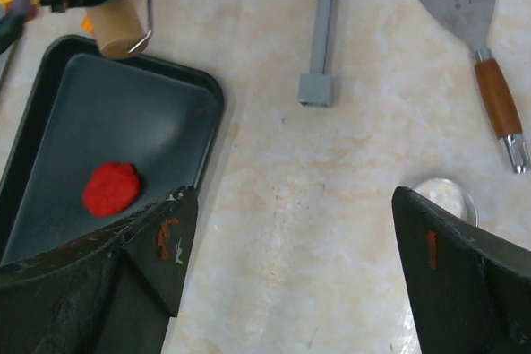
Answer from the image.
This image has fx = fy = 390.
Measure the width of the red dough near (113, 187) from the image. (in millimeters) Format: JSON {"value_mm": 72}
